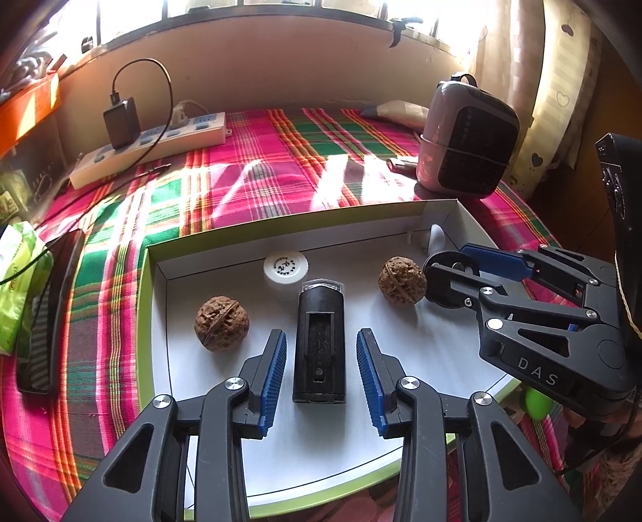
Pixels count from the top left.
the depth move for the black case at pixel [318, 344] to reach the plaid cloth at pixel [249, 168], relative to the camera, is farther
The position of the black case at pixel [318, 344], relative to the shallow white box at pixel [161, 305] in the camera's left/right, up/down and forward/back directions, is 97 mm to the right, 15 mm down and 13 mm back.
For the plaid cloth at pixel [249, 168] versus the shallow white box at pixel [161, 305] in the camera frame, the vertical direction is up.
